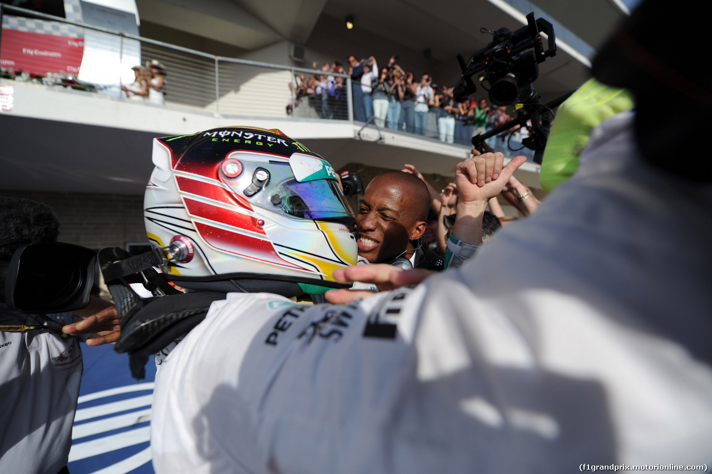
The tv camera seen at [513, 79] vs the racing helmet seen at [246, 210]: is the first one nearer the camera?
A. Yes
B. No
B
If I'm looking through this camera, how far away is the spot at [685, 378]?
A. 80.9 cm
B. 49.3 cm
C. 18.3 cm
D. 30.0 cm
D
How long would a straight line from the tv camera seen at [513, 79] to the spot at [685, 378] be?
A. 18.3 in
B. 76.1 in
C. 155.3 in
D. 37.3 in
D
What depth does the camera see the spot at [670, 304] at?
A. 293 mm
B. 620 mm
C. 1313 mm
A
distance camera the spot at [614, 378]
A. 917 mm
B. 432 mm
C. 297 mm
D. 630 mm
C
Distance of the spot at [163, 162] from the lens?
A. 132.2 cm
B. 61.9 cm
B
